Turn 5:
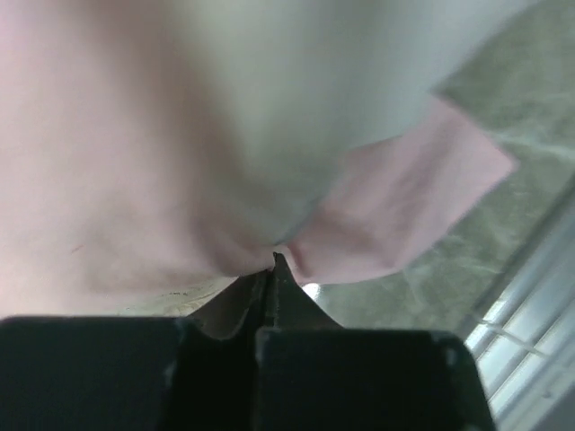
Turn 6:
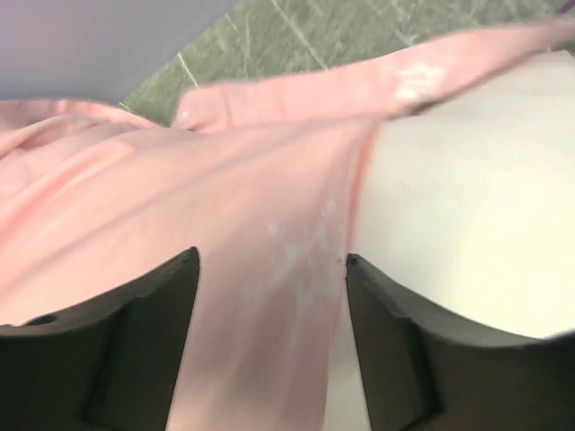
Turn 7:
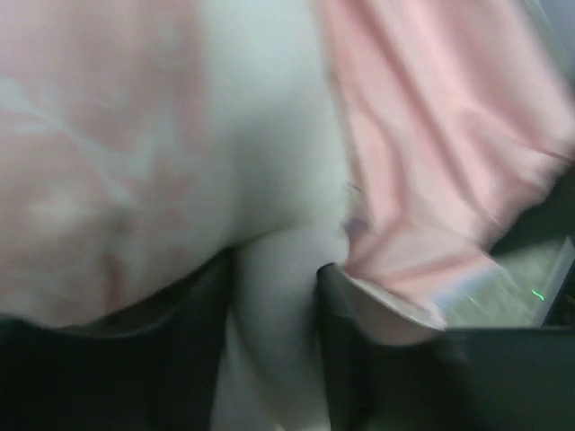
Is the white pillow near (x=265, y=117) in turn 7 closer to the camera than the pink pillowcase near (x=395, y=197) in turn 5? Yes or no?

Yes

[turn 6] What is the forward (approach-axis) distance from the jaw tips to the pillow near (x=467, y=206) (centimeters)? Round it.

7 cm

